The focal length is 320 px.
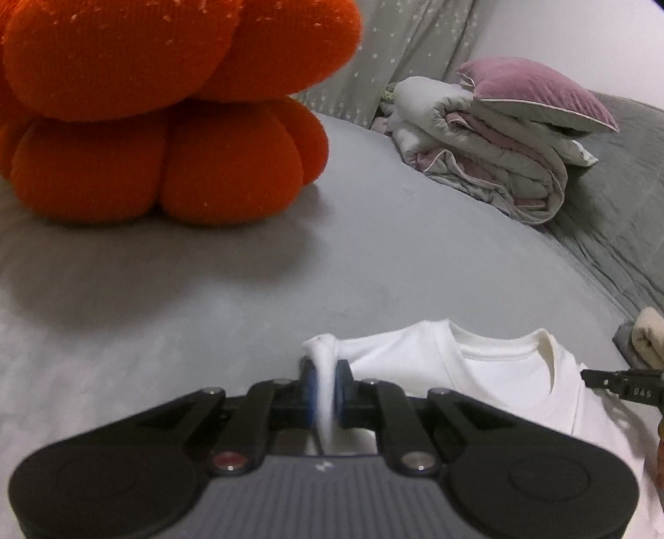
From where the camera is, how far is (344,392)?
0.343 ft

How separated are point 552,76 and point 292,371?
863mm

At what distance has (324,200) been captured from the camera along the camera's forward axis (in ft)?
1.14

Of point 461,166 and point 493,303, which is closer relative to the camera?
point 493,303

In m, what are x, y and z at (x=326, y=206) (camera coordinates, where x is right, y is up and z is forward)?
(-0.006, 0.066, 0.333)

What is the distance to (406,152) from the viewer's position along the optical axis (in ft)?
2.63

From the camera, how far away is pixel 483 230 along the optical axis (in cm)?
51.1

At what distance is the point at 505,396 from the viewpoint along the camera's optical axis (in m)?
0.18

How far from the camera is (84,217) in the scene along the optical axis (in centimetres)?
16.9

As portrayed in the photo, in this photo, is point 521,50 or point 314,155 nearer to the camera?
point 314,155

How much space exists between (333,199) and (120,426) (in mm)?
323

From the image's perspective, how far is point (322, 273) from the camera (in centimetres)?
23.0

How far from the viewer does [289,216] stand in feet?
0.94

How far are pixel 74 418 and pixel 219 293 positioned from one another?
0.11 meters

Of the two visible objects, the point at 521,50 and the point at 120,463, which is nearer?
the point at 120,463

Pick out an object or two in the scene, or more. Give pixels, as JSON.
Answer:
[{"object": "orange pumpkin cushion", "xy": [154, 103]}]

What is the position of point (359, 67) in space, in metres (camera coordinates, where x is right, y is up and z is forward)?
(0.173, 1.235, 1.704)

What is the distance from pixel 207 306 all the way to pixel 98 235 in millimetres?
100
